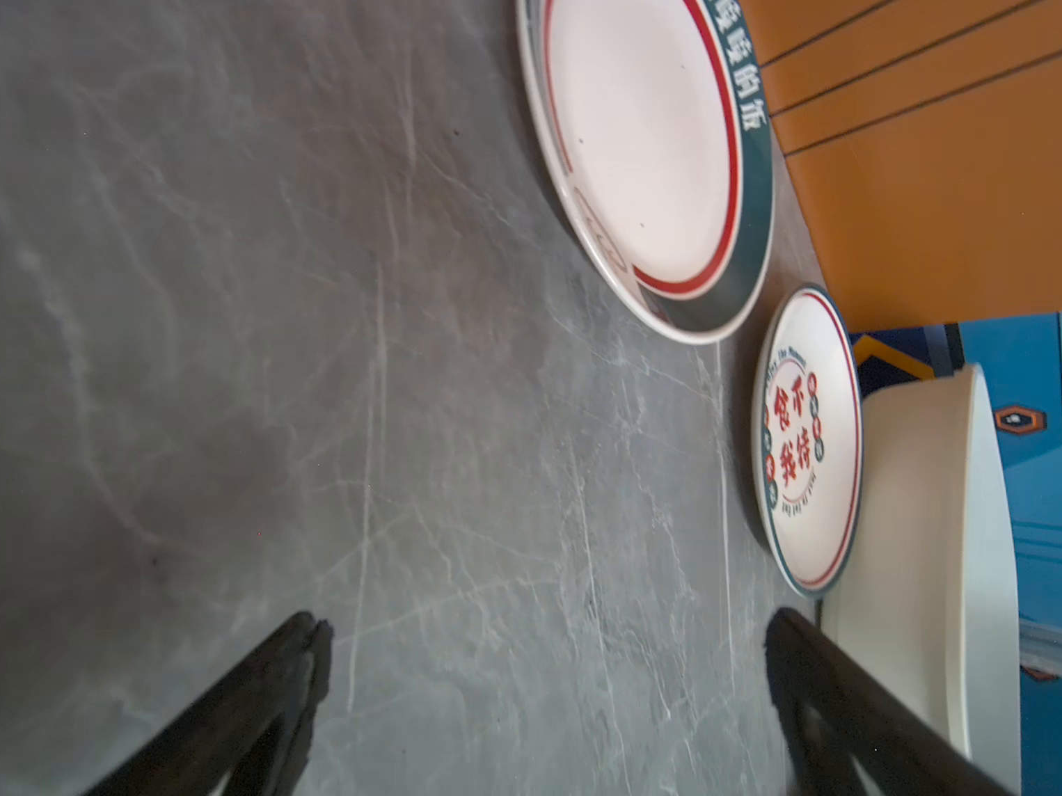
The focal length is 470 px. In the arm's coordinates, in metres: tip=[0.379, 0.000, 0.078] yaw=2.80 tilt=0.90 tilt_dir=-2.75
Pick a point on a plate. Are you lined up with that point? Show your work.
Plate: pixel (806, 385)
Spot straight below the gripper: (395, 568)
Error right in the picture ~ 0.328 m
Error up in the picture ~ 0.063 m
Picture right, in the arm's axes = (cos(yaw), sin(yaw)) = (cos(2.80), sin(2.80)) = (-0.942, 0.335)
Picture up, in the arm's axes = (-sin(yaw), cos(yaw)) = (-0.335, -0.942)
Move = error right * picture right + error up * picture up = 0.328 * (-0.942, 0.335) + 0.063 * (-0.335, -0.942) = (-0.330, 0.051) m
Goal = tip + move = (0.379, 0.000) + (-0.330, 0.051) = (0.049, 0.051) m
Distance to move = sqrt((-0.330)**2 + 0.051**2) = 0.334 m
Lined up (within 0.02 m)? 0.334 >= 0.02, so no
